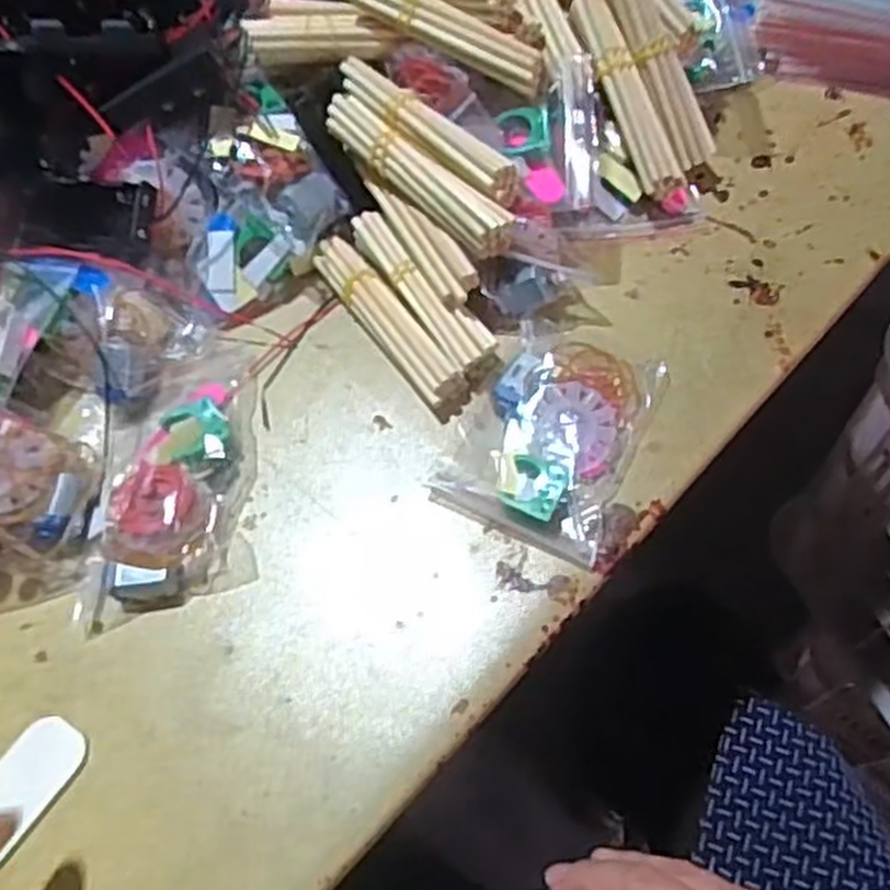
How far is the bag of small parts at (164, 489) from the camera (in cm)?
37.8
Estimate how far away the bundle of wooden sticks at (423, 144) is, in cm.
41.6
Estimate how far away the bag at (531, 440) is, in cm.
38.8
